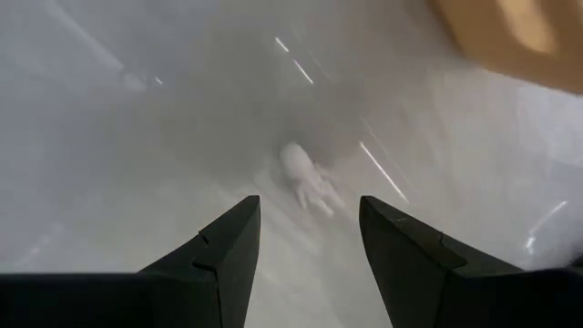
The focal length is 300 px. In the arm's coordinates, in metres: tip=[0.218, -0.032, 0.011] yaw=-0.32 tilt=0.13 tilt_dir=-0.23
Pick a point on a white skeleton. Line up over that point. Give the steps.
White skeleton: pixel (311, 178)
Where the gripper would land: (307, 187)
Offset right in the image ≈ 0.001 m
Offset up in the image ≈ 0.003 m
Image right, in the arm's axes = (cos(yaw), sin(yaw)) = (cos(-0.32), sin(-0.32)) = (0.949, -0.315)
Image up, in the arm's axes = (-sin(yaw), cos(yaw)) = (0.315, 0.949)
Move = offset right × image right + offset up × image up = 0.001 × (0.949, -0.315) + 0.003 × (0.315, 0.949) = (0.002, 0.003) m
Goal = tip + move = (0.218, -0.032) + (0.002, 0.003) = (0.220, -0.029) m
Distance to move = √(0.002² + 0.003²) = 0.004 m
Lined up before the move (within 0.02 m)? 0.004 < 0.02, so yes
